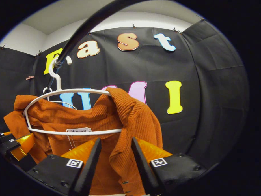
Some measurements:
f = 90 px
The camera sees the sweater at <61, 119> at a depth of fourteen centimetres.
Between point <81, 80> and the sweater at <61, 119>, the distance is sixty centimetres.
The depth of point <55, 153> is twelve centimetres.
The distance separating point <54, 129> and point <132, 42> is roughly ninety-two centimetres.
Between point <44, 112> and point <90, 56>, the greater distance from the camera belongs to point <90, 56>.
